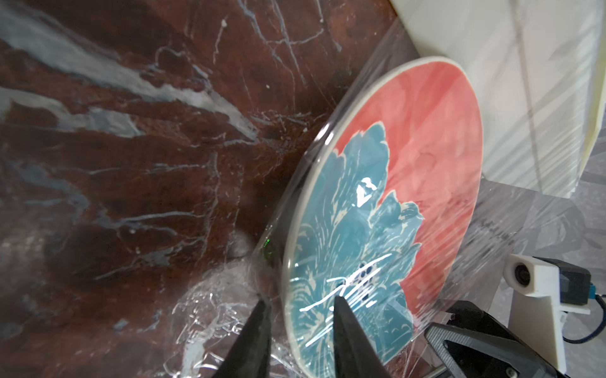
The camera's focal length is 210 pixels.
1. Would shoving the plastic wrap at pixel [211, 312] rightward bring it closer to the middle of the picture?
yes
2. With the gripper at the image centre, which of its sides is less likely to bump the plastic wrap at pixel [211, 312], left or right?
right
